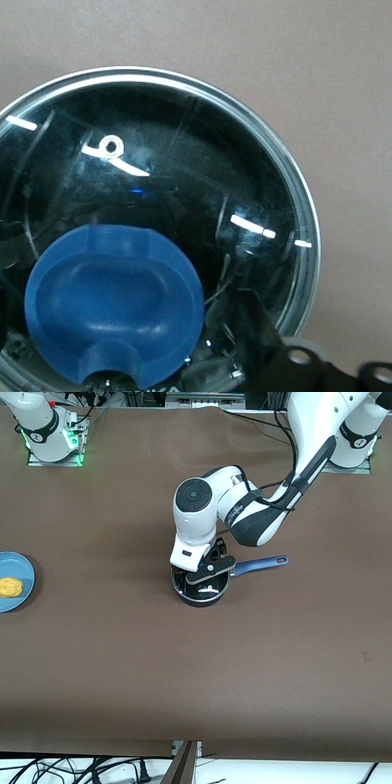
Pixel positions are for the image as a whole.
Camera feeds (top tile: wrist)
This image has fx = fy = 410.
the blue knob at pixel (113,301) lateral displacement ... left: 0.1 cm
